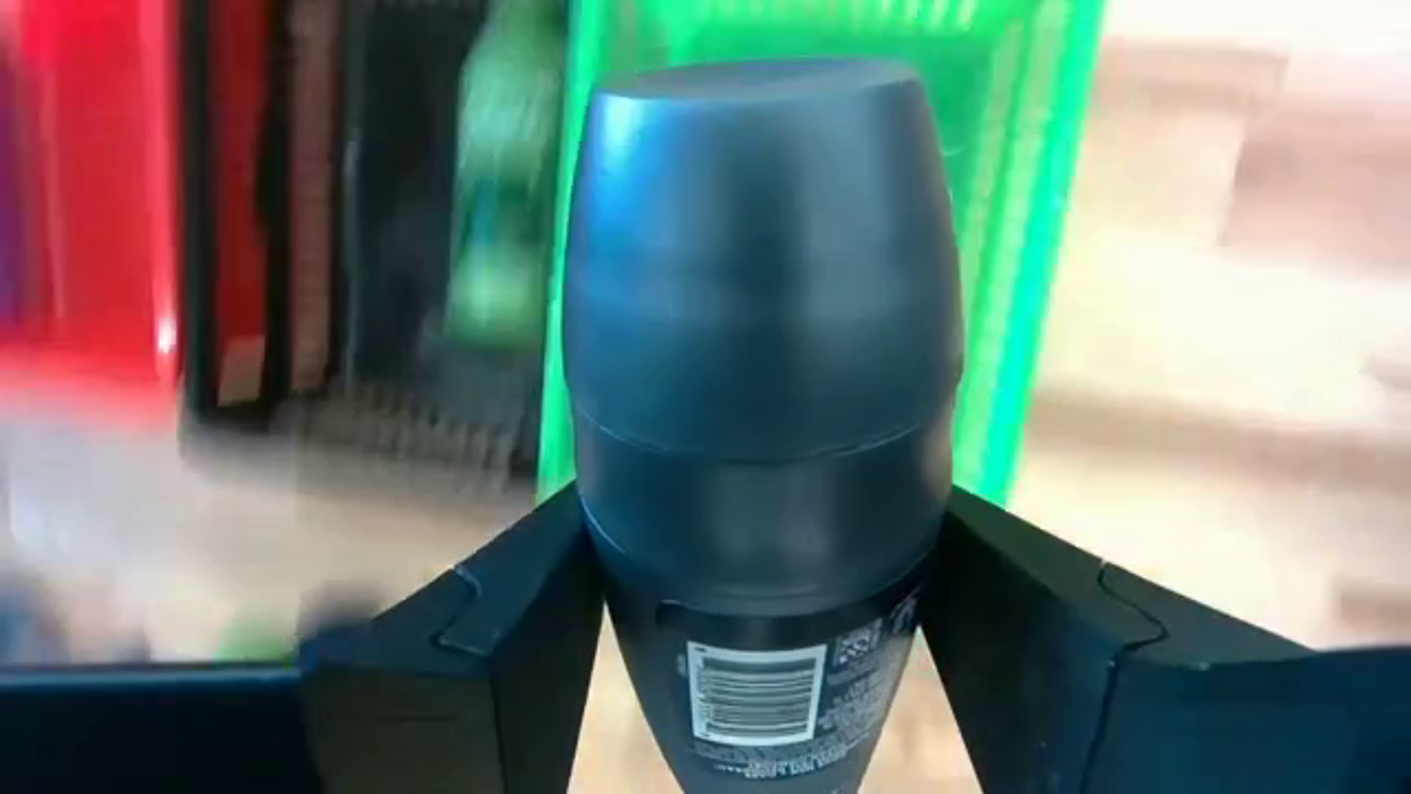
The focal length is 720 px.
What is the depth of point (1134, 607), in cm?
6.5
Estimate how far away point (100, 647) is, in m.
0.295
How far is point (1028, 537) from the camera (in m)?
0.082
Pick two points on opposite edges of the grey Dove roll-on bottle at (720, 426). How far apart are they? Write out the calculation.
Physical span ≈ 4.2 cm
Edge pixels: (576, 426), (946, 426)
Span in pixels = 946 - 576 = 370 px
